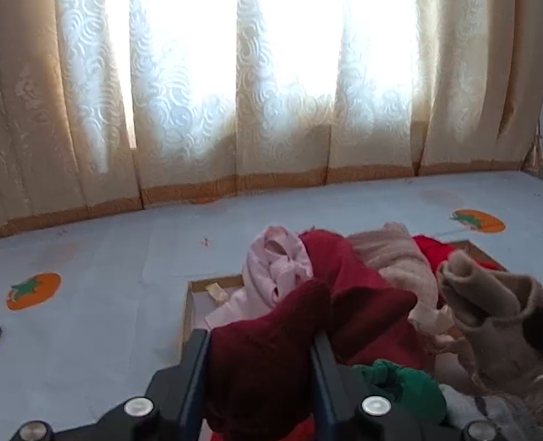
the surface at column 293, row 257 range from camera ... 24.4cm
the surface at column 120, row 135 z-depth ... 50.0cm
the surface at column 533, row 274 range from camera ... 32.1cm
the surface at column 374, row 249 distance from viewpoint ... 27.3cm
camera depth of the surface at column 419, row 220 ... 46.5cm
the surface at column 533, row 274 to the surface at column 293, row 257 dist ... 29.5cm
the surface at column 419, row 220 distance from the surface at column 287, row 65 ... 29.5cm
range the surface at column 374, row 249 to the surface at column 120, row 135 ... 41.5cm
